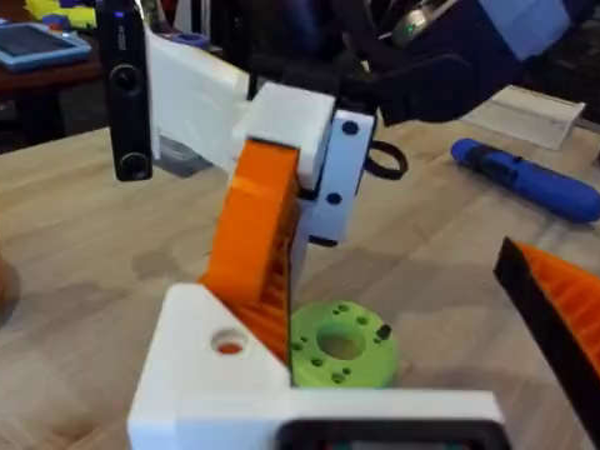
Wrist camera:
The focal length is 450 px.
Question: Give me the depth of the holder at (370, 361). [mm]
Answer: 337 mm

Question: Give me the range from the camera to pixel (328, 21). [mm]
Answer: 261 mm

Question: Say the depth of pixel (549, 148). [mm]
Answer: 764 mm

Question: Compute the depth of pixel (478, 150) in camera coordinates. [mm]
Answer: 650 mm

